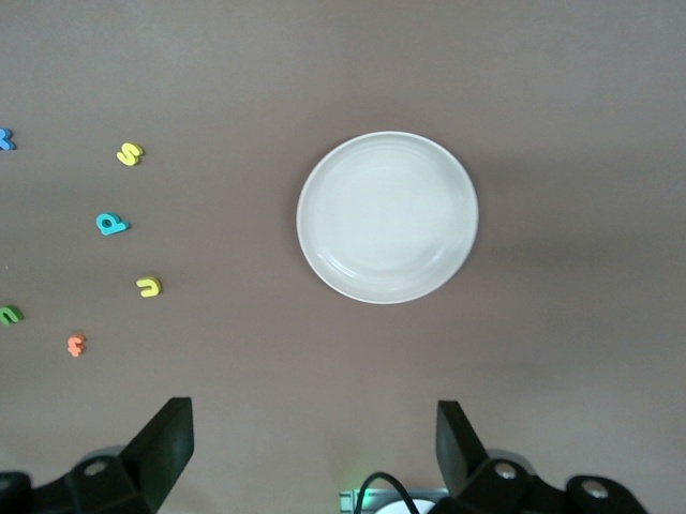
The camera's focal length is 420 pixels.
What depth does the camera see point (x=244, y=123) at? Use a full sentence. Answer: From the lens, point (x=244, y=123) is about 44.3 centimeters away.
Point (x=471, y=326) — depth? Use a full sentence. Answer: The distance between the camera and point (x=471, y=326) comes out to 53.5 centimeters.
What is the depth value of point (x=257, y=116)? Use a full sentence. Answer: The distance between the lens and point (x=257, y=116) is 44.0 centimeters.
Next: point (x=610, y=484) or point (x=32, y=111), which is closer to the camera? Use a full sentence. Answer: Measured from the camera, the closer of point (x=610, y=484) and point (x=32, y=111) is point (x=610, y=484).
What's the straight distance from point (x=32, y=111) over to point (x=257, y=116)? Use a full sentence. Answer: Point (x=257, y=116) lies at a distance from point (x=32, y=111) of about 24.3 centimeters.
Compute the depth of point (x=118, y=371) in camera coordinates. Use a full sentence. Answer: The camera is separated from point (x=118, y=371) by 57.4 centimeters.
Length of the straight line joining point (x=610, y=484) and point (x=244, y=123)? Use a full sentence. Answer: Measured in 3D, the distance from point (x=610, y=484) to point (x=244, y=123) is 43.5 centimeters.
